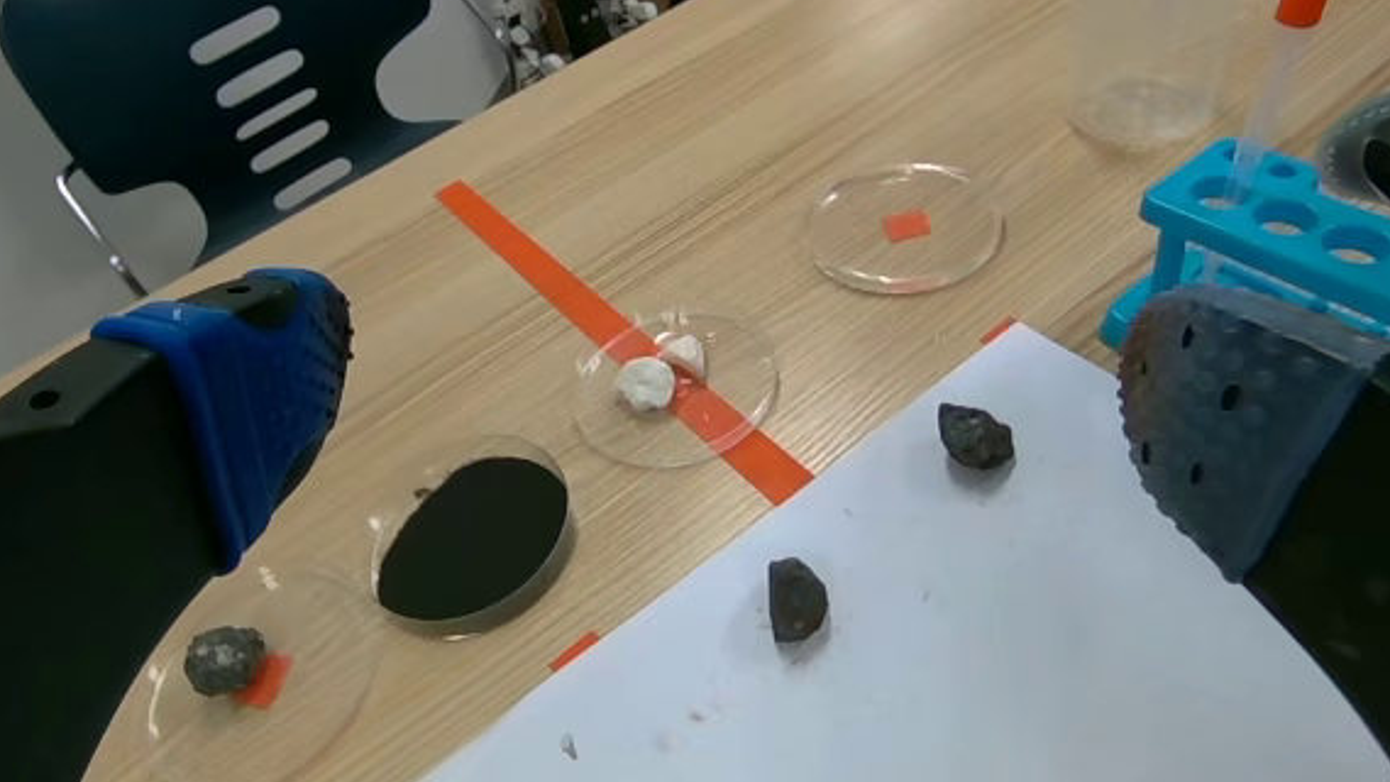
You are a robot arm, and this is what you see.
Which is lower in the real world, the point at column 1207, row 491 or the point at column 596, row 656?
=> the point at column 596, row 656
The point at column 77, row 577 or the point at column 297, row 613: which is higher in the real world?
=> the point at column 77, row 577
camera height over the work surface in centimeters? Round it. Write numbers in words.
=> thirty-one centimetres
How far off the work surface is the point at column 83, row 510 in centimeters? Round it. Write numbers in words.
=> twenty-six centimetres
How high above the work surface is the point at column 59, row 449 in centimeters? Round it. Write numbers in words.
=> twenty-six centimetres
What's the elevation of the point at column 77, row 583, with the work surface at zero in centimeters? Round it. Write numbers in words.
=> twenty-five centimetres
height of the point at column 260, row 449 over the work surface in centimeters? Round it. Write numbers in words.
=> twenty-four centimetres
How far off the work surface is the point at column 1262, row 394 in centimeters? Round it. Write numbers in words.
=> twenty-four centimetres
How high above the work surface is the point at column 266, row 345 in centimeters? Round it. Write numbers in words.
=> twenty-five centimetres
